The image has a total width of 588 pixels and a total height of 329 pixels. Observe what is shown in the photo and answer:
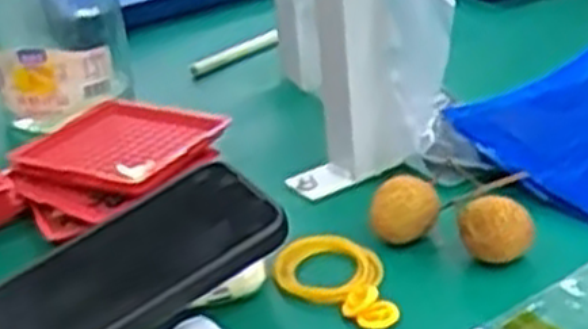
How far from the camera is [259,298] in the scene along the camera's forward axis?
52.6 centimetres

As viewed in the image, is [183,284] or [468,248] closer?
[183,284]

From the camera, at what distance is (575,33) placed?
0.835 m

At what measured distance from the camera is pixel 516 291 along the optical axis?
52.8cm

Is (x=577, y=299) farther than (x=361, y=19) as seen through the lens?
No

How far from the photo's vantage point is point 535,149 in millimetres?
618

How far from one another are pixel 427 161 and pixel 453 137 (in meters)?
0.022

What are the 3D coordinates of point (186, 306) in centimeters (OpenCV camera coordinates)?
(-5.1, 6.8, 49.4)

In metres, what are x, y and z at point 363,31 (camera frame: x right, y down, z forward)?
(0.040, -0.075, 0.594)

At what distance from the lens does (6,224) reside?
23.40 inches

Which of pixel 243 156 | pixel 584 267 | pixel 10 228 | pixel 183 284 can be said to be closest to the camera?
pixel 183 284

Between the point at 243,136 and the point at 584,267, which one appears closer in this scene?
the point at 584,267

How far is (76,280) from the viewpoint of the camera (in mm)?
509

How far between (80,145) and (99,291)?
17.5 centimetres

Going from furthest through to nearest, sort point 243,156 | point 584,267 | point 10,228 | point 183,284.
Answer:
point 243,156
point 10,228
point 584,267
point 183,284

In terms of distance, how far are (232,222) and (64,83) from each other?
0.231 m

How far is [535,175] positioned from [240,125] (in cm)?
19.4

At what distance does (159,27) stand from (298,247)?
406 mm

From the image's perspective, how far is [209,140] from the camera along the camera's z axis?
0.636m

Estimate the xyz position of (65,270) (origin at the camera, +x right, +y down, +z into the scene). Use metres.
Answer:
(-0.115, 0.053, 0.522)

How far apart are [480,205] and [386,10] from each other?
0.137 meters

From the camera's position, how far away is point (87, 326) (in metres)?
0.475

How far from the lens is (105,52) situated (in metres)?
0.693
